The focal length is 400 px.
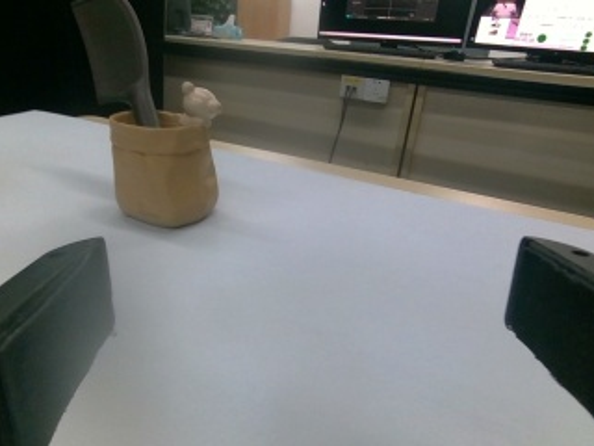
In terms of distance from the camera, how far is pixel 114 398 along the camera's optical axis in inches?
6.74

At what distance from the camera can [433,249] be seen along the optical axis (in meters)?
0.316

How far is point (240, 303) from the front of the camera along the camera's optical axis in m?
0.237

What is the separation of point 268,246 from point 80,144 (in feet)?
1.058

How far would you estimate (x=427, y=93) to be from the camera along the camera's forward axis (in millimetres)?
1398

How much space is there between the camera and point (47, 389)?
0.060 meters

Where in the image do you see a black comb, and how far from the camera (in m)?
[114, 52], 0.332 m

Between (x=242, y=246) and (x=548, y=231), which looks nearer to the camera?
(x=242, y=246)

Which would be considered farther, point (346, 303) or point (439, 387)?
point (346, 303)

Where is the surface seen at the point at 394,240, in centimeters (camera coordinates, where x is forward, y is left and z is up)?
(32.6, -7.7, -1.4)

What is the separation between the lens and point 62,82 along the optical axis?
108.5 centimetres

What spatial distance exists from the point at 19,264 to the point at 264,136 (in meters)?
1.526

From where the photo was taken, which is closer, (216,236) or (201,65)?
(216,236)

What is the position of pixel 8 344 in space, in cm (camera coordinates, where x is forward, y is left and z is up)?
(5.1, 3.8, -1.6)

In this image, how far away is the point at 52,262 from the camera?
0.234 ft

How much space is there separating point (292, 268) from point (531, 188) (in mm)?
1359

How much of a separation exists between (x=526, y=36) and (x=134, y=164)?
164.2cm

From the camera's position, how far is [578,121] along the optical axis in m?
1.252

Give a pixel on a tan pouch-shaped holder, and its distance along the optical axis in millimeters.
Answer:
(162, 171), 291 millimeters
